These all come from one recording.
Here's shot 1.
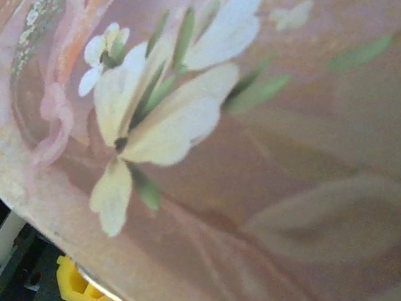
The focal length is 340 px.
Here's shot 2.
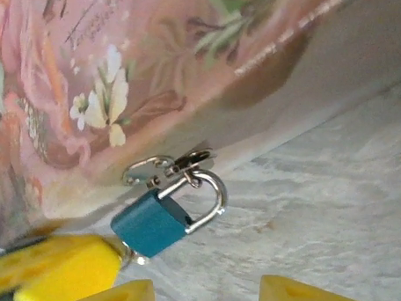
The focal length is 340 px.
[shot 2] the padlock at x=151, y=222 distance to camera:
134 millimetres.
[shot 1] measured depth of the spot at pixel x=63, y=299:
134 millimetres.
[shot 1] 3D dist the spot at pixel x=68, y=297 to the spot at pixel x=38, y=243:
33 millimetres.
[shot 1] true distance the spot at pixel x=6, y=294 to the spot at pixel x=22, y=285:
7 millimetres.
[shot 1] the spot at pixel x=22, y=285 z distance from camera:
147 millimetres.
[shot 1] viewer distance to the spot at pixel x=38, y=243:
153 millimetres.
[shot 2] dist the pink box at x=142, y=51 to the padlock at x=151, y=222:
65 millimetres.
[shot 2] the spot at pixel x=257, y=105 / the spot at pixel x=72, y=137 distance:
70 millimetres.
